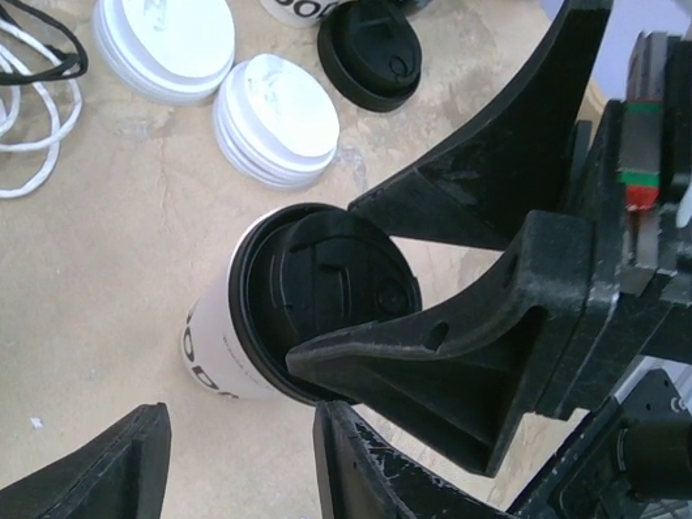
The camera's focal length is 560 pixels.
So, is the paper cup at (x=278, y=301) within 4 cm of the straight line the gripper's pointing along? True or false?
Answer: True.
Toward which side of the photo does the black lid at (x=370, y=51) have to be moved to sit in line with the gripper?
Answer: left
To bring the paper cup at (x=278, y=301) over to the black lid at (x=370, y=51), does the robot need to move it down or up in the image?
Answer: up
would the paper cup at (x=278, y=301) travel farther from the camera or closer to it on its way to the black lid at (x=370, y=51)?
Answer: farther
